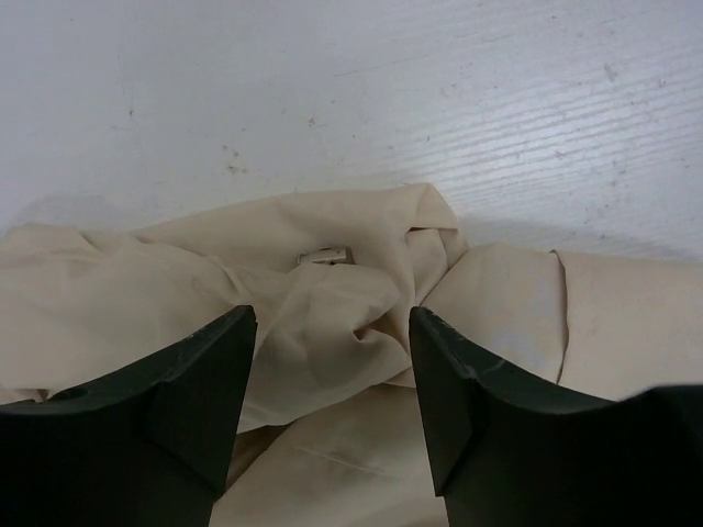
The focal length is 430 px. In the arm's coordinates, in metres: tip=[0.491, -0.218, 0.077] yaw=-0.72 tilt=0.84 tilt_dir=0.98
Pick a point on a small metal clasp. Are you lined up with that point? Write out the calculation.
Small metal clasp: pixel (325, 258)
Spot straight below the gripper: (341, 312)
Gap right in the image ~ -0.010 m
Gap up in the image ~ 0.019 m
Image right, in the arm's axes = (cos(yaw), sin(yaw)) = (cos(-0.72), sin(-0.72)) = (0.752, -0.659)
Image up, in the arm's axes = (-sin(yaw), cos(yaw)) = (0.659, 0.752)
Move = gap right * image right + gap up * image up = -0.010 * (0.752, -0.659) + 0.019 * (0.659, 0.752) = (0.005, 0.021) m
Target = tip + move = (0.491, -0.218) + (0.005, 0.021) = (0.496, -0.197) m
Distance to move = sqrt(0.005**2 + 0.021**2) = 0.022 m
Lined up (within 0.02 m)? 0.022 >= 0.02, so no
